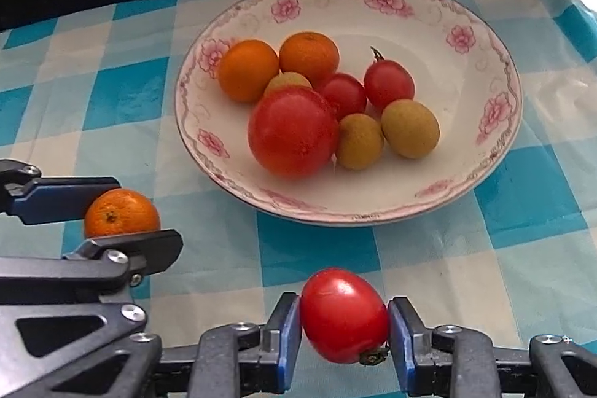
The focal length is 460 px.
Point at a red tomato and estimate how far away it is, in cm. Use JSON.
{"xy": [343, 315], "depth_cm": 13.3}
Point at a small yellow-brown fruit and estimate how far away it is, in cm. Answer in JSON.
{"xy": [360, 140], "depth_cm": 21.6}
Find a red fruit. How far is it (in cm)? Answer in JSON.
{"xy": [292, 126], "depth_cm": 20.2}
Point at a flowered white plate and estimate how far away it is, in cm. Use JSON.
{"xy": [465, 77], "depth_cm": 25.6}
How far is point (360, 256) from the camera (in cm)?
21.7
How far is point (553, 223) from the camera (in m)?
0.221
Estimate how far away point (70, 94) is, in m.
0.272
